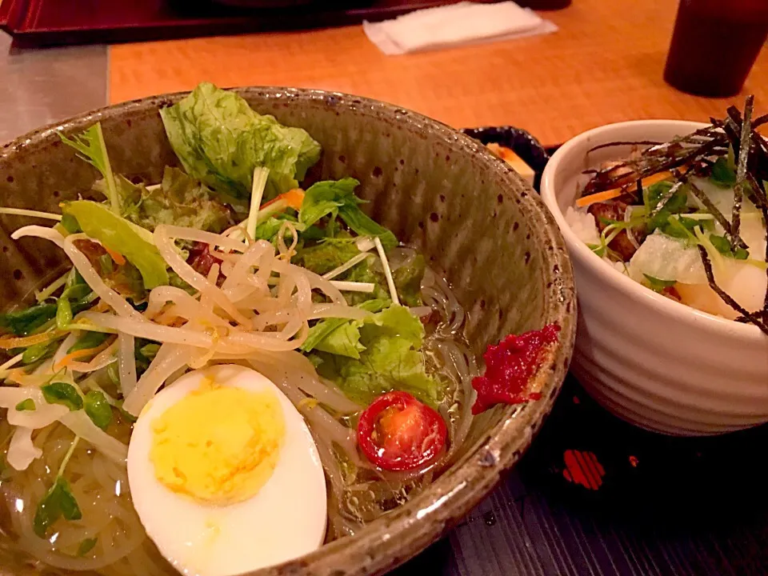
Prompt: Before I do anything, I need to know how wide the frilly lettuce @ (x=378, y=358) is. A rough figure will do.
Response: 4 cm

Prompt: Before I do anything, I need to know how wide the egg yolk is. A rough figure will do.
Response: 3 cm

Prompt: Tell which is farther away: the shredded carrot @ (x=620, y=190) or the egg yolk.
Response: The shredded carrot

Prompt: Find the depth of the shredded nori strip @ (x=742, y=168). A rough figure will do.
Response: 26 cm

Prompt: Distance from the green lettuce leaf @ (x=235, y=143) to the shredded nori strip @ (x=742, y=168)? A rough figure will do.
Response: 14 cm

